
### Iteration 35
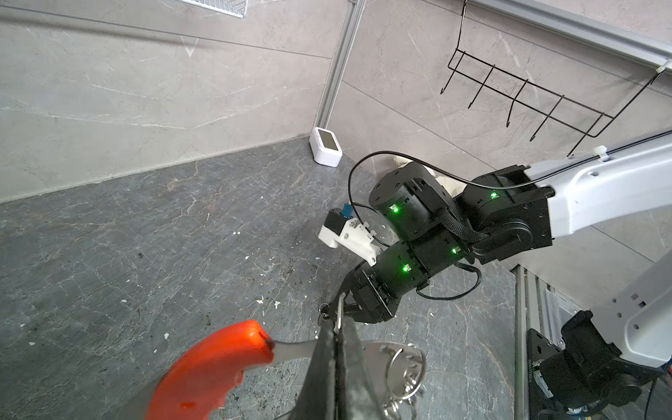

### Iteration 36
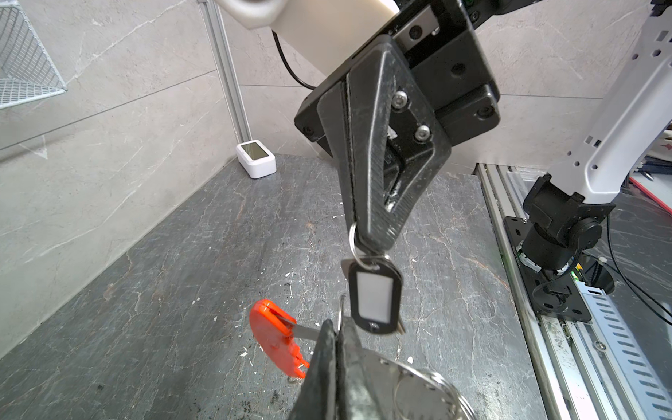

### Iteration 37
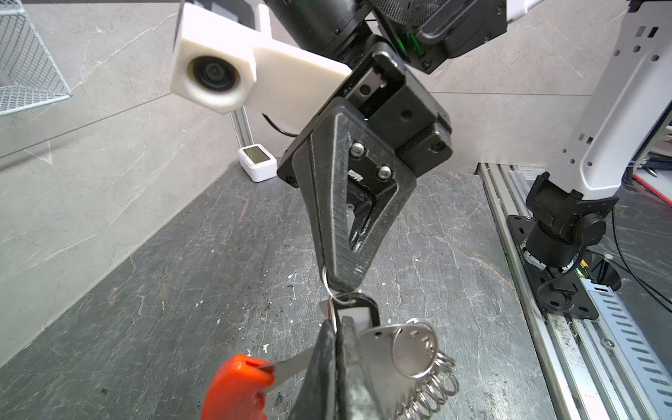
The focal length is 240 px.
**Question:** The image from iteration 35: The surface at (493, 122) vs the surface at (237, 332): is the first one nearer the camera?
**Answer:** No.

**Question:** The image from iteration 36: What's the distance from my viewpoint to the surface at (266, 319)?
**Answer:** 14.2 cm.

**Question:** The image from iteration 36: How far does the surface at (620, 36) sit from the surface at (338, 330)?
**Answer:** 75.7 cm.

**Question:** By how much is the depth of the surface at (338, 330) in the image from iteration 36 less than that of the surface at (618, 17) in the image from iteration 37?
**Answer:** 35.5 cm.

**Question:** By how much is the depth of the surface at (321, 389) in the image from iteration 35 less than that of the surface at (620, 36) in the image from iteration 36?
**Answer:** 39.0 cm.

